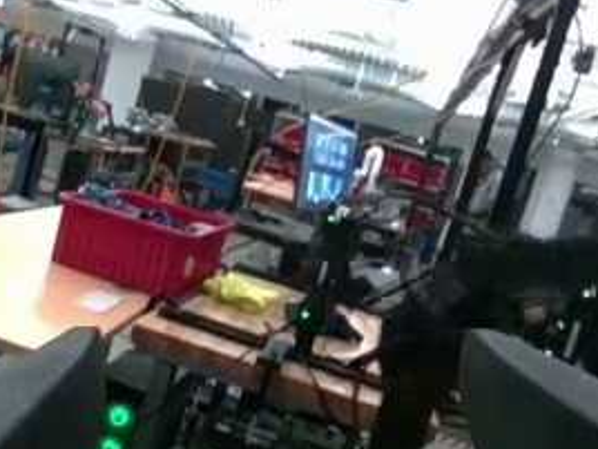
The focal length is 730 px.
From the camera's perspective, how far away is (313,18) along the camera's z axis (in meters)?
5.39

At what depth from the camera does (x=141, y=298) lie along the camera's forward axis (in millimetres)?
2013

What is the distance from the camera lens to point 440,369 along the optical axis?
670 mm

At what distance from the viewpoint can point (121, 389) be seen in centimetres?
231.3

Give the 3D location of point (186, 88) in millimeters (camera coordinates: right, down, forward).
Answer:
(-855, -1014, 5367)

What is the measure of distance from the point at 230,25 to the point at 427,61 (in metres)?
1.47

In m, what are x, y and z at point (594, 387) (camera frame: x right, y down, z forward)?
(0.034, 0.019, 0.087)

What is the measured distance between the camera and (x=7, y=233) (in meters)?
2.30

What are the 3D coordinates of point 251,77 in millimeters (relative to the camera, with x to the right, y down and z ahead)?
(-376, -1101, 5442)

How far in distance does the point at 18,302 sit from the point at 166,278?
1.604 ft

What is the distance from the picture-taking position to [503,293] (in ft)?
2.13

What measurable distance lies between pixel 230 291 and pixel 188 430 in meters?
0.75

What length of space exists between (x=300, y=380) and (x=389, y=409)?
1.07 meters

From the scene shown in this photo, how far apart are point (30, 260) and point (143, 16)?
148.03 inches

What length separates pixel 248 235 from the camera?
324.4 centimetres

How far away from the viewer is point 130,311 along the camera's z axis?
187.1cm

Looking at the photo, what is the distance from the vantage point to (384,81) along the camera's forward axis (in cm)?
539.0
